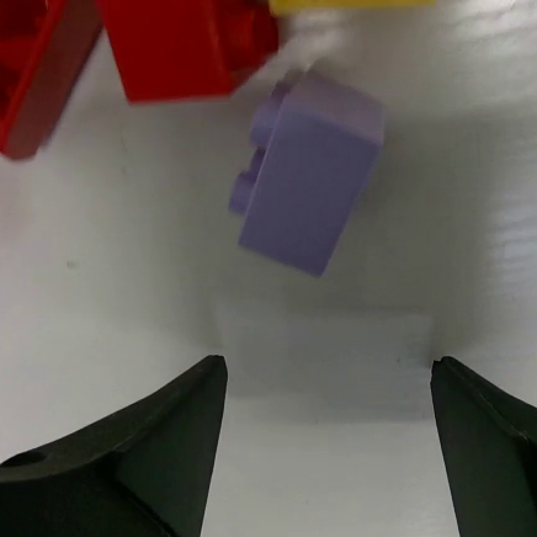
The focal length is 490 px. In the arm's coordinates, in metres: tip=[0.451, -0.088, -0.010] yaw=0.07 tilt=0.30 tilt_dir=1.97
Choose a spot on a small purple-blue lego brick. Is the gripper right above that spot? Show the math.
Small purple-blue lego brick: at (318, 131)
Going straight down, the gripper lands at: (329, 350)
Offset right in the image: about 0.001 m
Offset up in the image: about 0.076 m
Image right, in the arm's axes = (cos(yaw), sin(yaw)) = (cos(0.07), sin(0.07)) = (0.998, 0.070)
Image up, in the arm's axes = (-sin(yaw), cos(yaw)) = (-0.070, 0.998)
Move = offset right * image right + offset up * image up = 0.001 * (0.998, 0.070) + 0.076 * (-0.070, 0.998) = (-0.004, 0.076) m
Goal = tip + move = (0.451, -0.088) + (-0.004, 0.076) = (0.447, -0.012) m
Distance to move = sqrt((-0.004)^2 + 0.076^2) = 0.076 m
Lined up (within 0.02 m)? 0.076 >= 0.02, so no
